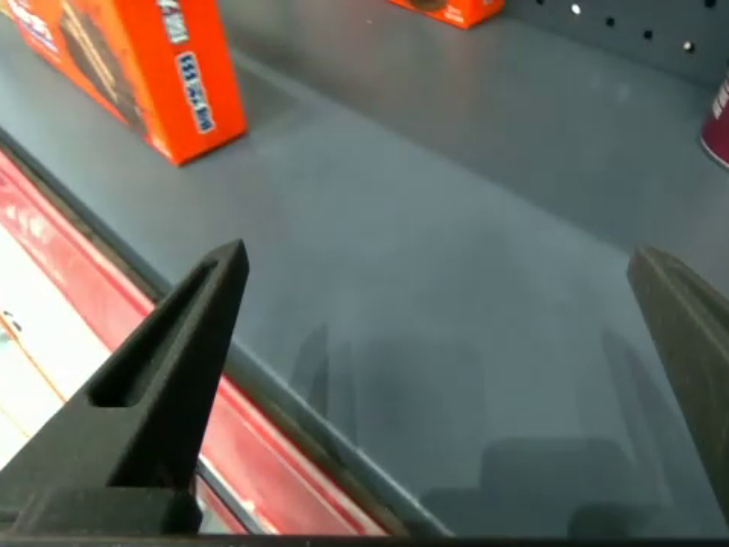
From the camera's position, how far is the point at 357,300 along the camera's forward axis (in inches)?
7.63

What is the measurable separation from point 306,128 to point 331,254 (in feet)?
0.291

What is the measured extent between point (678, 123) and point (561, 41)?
101mm

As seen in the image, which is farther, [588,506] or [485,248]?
[485,248]

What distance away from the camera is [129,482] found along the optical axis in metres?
0.071

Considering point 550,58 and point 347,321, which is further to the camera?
point 550,58

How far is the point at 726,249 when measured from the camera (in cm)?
20.5

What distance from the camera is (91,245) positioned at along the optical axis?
0.224 metres

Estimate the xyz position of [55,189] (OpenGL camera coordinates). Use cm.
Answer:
(-14.6, 4.0, -24.8)

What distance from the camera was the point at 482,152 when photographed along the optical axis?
0.248m

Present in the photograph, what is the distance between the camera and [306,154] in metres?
0.249

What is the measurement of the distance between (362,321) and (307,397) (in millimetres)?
35

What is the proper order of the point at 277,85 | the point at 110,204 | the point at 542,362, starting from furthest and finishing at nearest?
the point at 277,85 > the point at 110,204 > the point at 542,362

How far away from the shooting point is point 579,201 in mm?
226

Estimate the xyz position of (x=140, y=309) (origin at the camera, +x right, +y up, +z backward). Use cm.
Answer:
(-8.8, -1.4, -20.4)

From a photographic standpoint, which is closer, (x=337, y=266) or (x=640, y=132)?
(x=337, y=266)

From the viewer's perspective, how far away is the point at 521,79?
291 mm

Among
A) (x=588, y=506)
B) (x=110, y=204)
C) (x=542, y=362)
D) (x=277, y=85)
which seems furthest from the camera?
(x=277, y=85)

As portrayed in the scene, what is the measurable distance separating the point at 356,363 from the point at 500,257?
0.077 m

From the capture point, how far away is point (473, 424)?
0.161m

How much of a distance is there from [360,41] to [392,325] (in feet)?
0.720

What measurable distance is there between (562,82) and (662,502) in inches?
9.33

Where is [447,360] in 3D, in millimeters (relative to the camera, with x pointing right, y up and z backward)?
(30, -31, -176)
